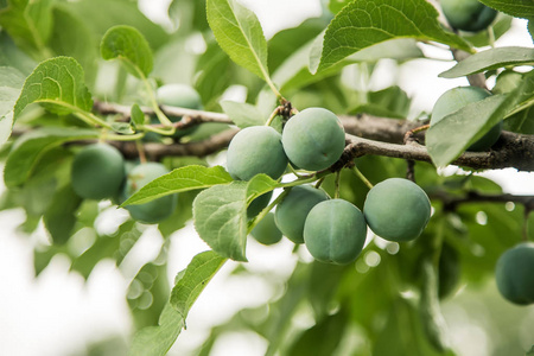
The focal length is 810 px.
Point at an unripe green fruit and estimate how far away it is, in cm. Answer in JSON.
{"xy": [458, 103], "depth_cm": 38.2}
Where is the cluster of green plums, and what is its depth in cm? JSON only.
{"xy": [315, 203], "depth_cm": 40.6}
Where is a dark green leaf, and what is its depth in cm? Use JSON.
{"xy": [180, 183], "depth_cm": 38.9}
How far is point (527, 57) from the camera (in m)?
0.39
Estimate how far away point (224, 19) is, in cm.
42.4
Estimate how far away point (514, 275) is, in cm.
50.1
